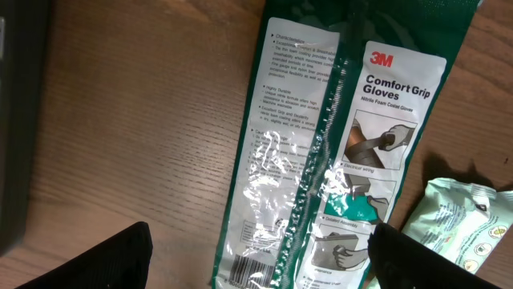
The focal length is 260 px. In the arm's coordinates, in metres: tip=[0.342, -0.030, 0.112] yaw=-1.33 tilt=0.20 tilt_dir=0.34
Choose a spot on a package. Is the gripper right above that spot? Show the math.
Package: at (355, 56)
Spot straight below the gripper: (260, 153)
Offset right in the image: about 0.065 m
Offset up in the image: about 0.072 m
Image right, in the arm's axes = (cos(yaw), sin(yaw)) = (cos(-1.33), sin(-1.33)) = (0.238, -0.971)
Image up, in the arm's axes = (-sin(yaw), cos(yaw)) = (0.971, 0.238)
Move = offset right * image right + offset up * image up = 0.065 * (0.238, -0.971) + 0.072 * (0.971, 0.238) = (0.085, -0.046) m
Goal = tip + move = (0.342, -0.030) + (0.085, -0.046) = (0.427, -0.076) m
Distance to move = sqrt(0.085^2 + (-0.046)^2) = 0.097 m
Lined up (within 0.02 m)? 0.097 >= 0.02, so no
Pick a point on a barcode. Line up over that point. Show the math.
Barcode: at (250, 273)
Spot straight below the gripper: (260, 153)
Offset right in the image: about -0.007 m
Offset up in the image: about -0.111 m
Image right, in the arm's axes = (cos(yaw), sin(yaw)) = (cos(-1.33), sin(-1.33)) = (0.238, -0.971)
Image up, in the arm's axes = (-sin(yaw), cos(yaw)) = (0.971, 0.238)
Move = offset right * image right + offset up * image up = -0.007 * (0.238, -0.971) + (-0.111) * (0.971, 0.238) = (-0.109, -0.020) m
Goal = tip + move = (0.342, -0.030) + (-0.109, -0.020) = (0.233, -0.050) m
Distance to move = sqrt((-0.109)^2 + (-0.020)^2) = 0.111 m
Lined up before the move (within 0.02 m)? 0.111 >= 0.02, so no
